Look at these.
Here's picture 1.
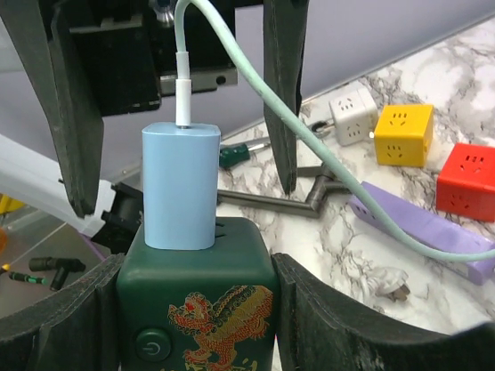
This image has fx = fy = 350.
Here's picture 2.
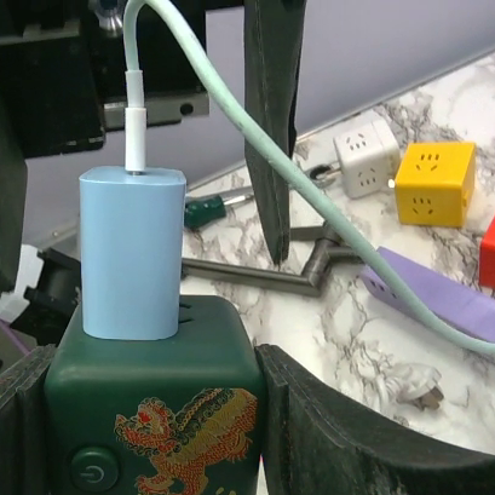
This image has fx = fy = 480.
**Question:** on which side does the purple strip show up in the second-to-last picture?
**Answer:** right

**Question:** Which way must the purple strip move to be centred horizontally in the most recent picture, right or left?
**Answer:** left

